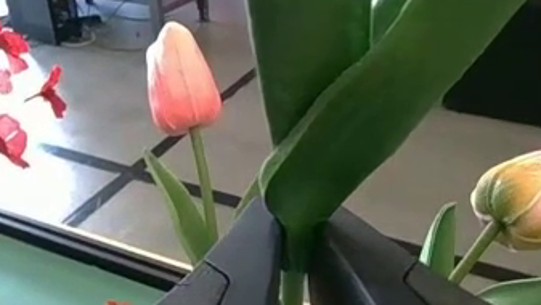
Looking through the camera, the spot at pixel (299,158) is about 9.3 centimeters away.
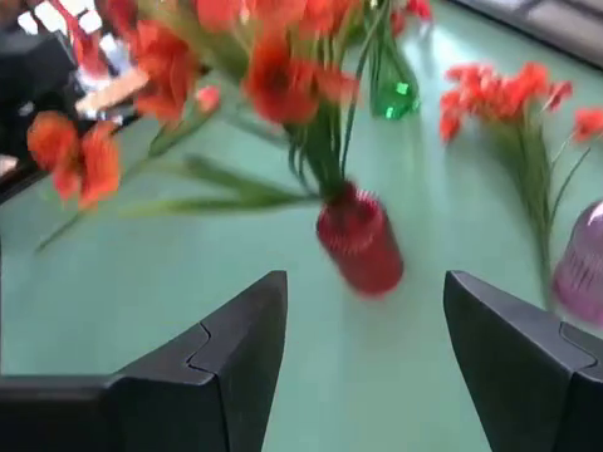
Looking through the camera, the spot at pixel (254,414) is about 7.8 centimeters away.
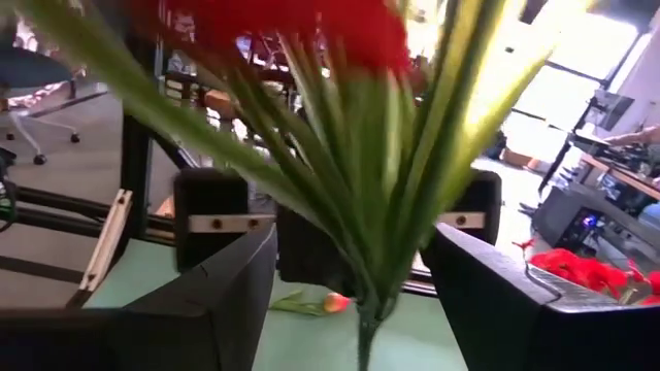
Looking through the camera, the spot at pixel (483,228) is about 19.4 centimeters away.
